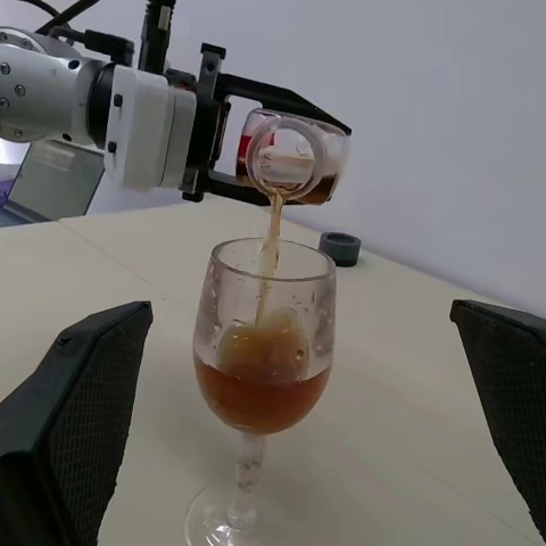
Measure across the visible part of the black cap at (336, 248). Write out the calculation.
Physical size ≈ 6.2 cm
Edge pixels: (318, 244), (358, 253)
Size in the image = √((358 − 318)² + (253 − 244)²) = 41 px
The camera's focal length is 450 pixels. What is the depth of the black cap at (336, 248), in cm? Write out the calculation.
Depth = focal length × physical size / size in the image = 450 × 6.2 / 41 = 68.0 cm
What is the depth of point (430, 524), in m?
0.282
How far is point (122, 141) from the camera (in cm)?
19.0
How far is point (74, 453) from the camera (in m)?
0.064
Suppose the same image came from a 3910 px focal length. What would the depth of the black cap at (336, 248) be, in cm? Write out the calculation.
Depth = focal length × physical size / size in the image = 3910 × 6.2 / 41 = 591.3 cm
